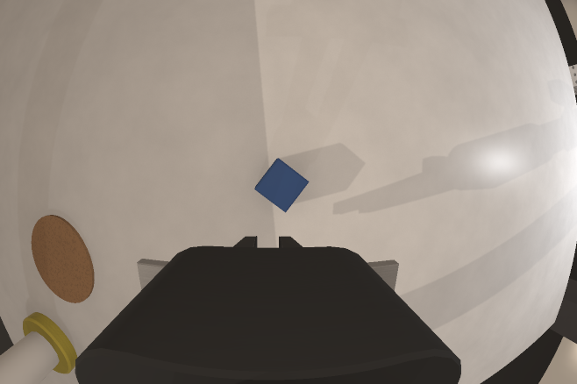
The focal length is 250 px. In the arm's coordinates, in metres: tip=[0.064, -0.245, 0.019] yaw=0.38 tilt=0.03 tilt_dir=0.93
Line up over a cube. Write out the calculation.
Cube: at (281, 185)
Where the gripper would land: (267, 229)
Offset right in the image ≈ 0.009 m
Offset up in the image ≈ 0.036 m
Image right, in the arm's axes = (cos(yaw), sin(yaw)) = (cos(0.38), sin(0.38)) = (0.929, 0.371)
Image up, in the arm's axes = (-sin(yaw), cos(yaw)) = (-0.371, 0.929)
Move = offset right × image right + offset up × image up = 0.009 × (0.929, 0.371) + 0.036 × (-0.371, 0.929) = (-0.005, 0.037) m
Goal = tip + move = (0.064, -0.245) + (-0.005, 0.037) = (0.059, -0.208) m
Length of the move = √((-0.005)² + 0.037²) = 0.037 m
Lined up before moving (within 0.02 m)? 0.037 ≥ 0.02, so no
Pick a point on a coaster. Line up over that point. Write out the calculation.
Coaster: at (62, 259)
Where the gripper would land: (267, 229)
Offset right in the image ≈ -0.207 m
Offset up in the image ≈ -0.043 m
Image right, in the arm's axes = (cos(yaw), sin(yaw)) = (cos(0.38), sin(0.38)) = (0.929, 0.371)
Image up, in the arm's axes = (-sin(yaw), cos(yaw)) = (-0.371, 0.929)
Move = offset right × image right + offset up × image up = -0.207 × (0.929, 0.371) + (-0.043) × (-0.371, 0.929) = (-0.176, -0.117) m
Goal = tip + move = (0.064, -0.245) + (-0.176, -0.117) = (-0.112, -0.362) m
Length of the move = √((-0.176)² + (-0.117)²) = 0.211 m
Lined up before moving (within 0.02 m)? 0.211 ≥ 0.02, so no
